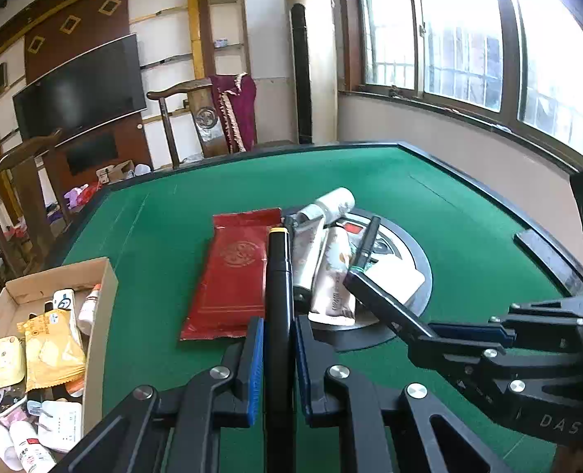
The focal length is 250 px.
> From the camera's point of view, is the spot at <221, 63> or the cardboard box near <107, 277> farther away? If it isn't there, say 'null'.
The spot at <221, 63>.
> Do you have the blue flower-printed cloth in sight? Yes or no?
No.
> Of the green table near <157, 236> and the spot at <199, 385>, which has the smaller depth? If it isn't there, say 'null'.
The spot at <199, 385>.
